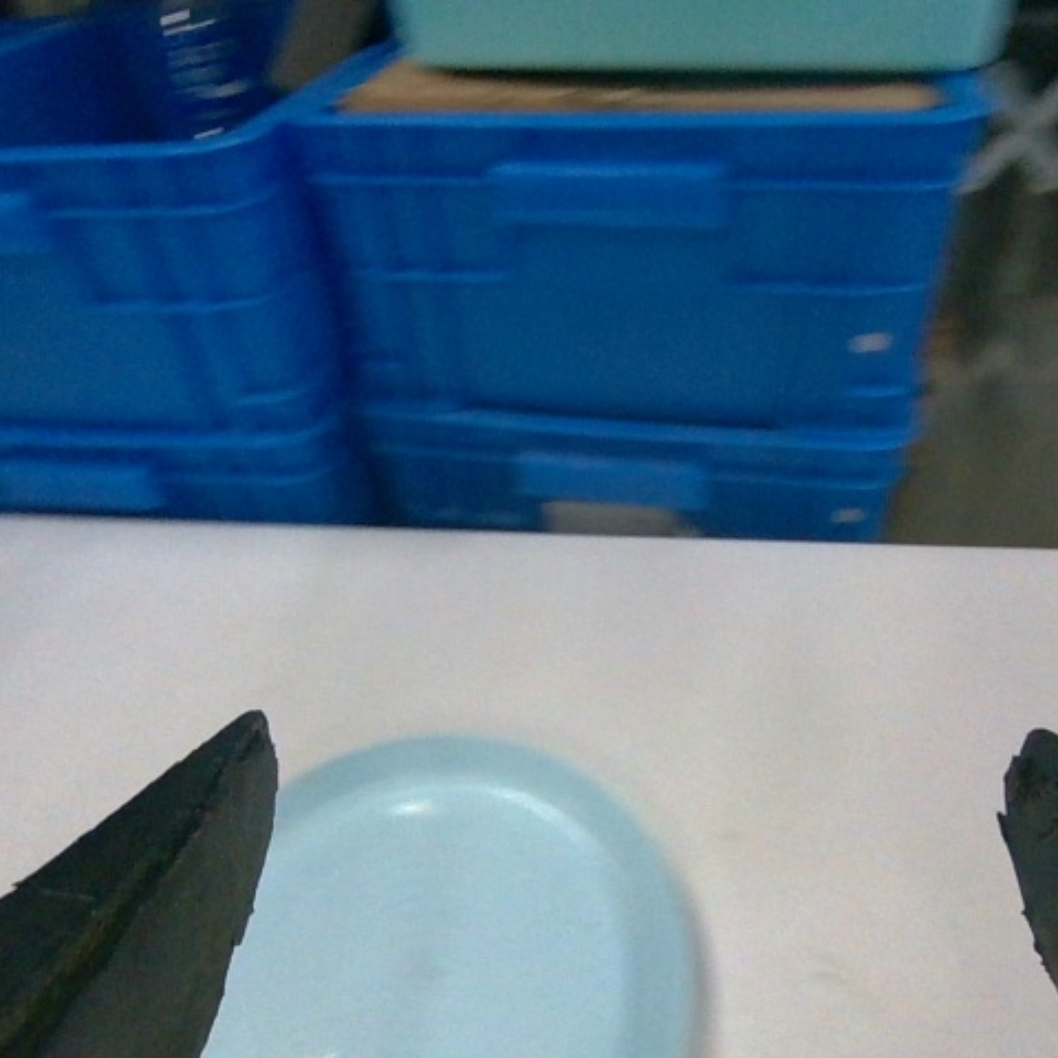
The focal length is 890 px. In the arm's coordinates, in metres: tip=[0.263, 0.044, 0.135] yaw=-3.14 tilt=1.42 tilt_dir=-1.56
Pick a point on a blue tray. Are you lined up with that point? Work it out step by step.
Blue tray: at (457, 907)
Where the gripper would land, going straight down: below the picture
Gap right in the picture ≈ -0.069 m
Gap up in the picture ≈ 0.105 m
Picture right, in the arm's axes = (cos(yaw), sin(yaw)) = (cos(-3.14), sin(-3.14)) = (-1.000, -0.002)
Picture up, in the arm's axes = (-sin(yaw), cos(yaw)) = (0.002, -1.000)
Move = gap right × picture right + gap up × picture up = -0.069 × (-1.000, -0.002) + 0.105 × (0.002, -1.000) = (0.069, -0.105) m
New position = tip + move = (0.263, 0.044) + (0.069, -0.105) = (0.332, -0.061) m
Distance to move = √(0.069² + (-0.105)²) = 0.126 m
Lined up (within 0.02 m)? 0.126 ≥ 0.02, so no
